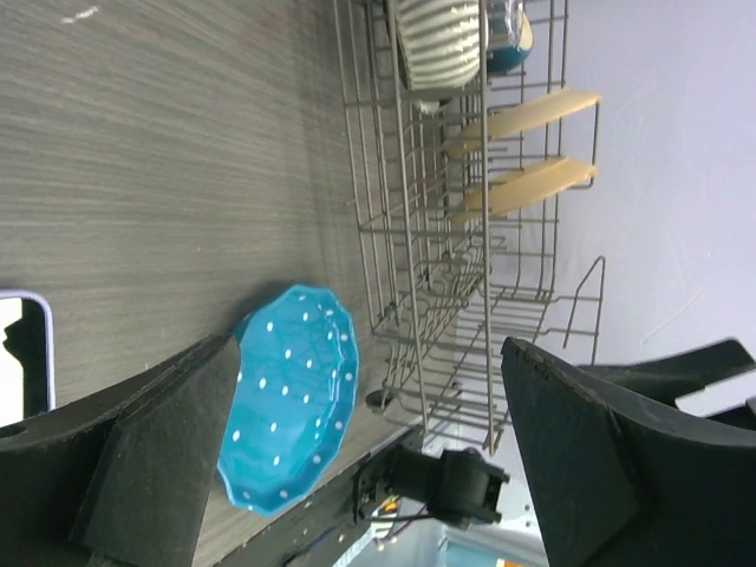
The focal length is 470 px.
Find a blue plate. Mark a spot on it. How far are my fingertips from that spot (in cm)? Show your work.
Where the fingertips would meet: at (368, 343), depth ≈ 14.9 cm
Blue plate: at (292, 406), depth ≈ 41.9 cm
Forward = object depth - fingertip depth = 41.9 - 14.9 = 27.0 cm
Right of the fingertips ≈ -7.5 cm
Down from the fingertips ≈ 9.1 cm
Straight-line distance = sqrt(forward^2 + right^2 + down^2) = sqrt(27.0^2 + (-7.5)^2 + 9.1^2) = 29.5 cm
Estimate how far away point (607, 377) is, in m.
0.274
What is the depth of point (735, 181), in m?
0.695
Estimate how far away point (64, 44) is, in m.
0.235
